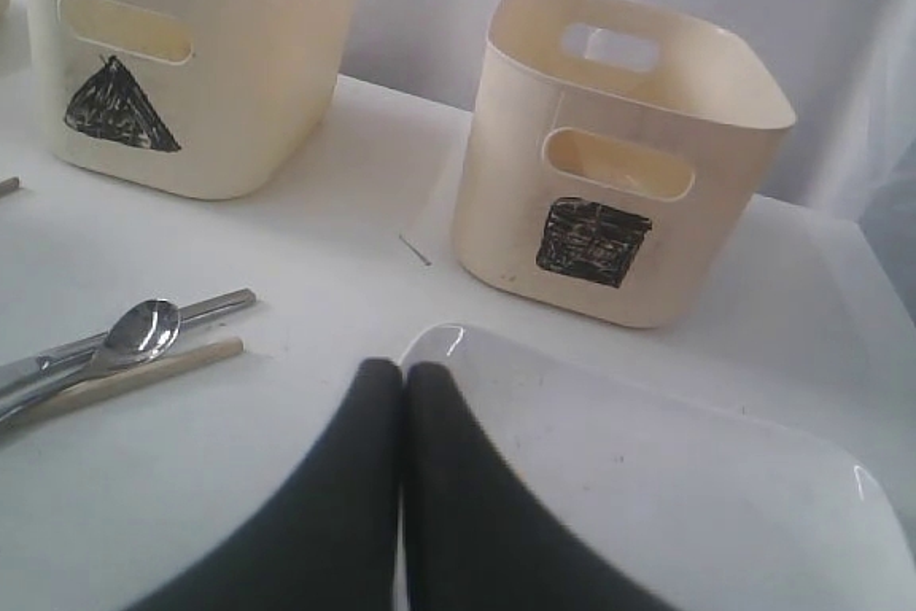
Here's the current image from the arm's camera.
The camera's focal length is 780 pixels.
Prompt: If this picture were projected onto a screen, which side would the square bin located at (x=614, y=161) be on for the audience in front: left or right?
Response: Right.

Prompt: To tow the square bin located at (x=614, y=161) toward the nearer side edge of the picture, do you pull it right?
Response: Yes.

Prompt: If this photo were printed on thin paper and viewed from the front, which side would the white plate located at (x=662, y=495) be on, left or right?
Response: Right.

